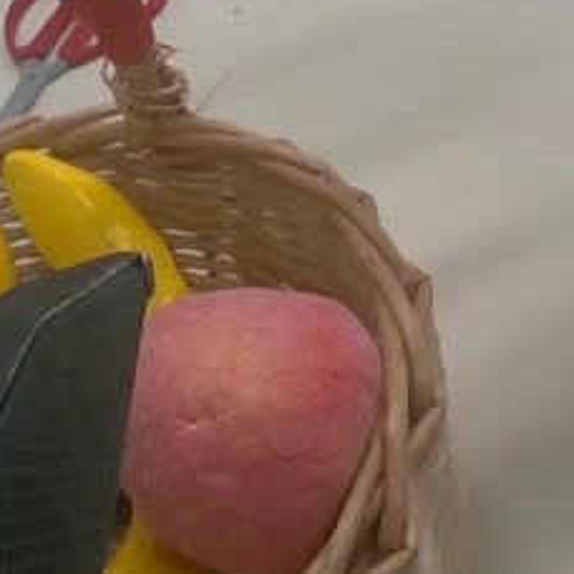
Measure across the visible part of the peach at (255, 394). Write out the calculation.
Physical size ≈ 6.1 cm
Endpoints: (220, 573), (277, 289)
Size in pixels = √((277 − 220)² + (573 − 289)²) = 290 px
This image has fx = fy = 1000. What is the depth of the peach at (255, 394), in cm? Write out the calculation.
Distance = focal length × physical size ÷ size in pixels = 1000 × 6.1 ÷ 290 = 21.0 cm
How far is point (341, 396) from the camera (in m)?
0.204
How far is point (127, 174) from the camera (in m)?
0.291
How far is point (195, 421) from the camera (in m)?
0.201
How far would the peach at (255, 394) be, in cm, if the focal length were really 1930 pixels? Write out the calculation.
Distance = focal length × physical size ÷ size in pixels = 1930 × 6.1 ÷ 290 = 40.6 cm
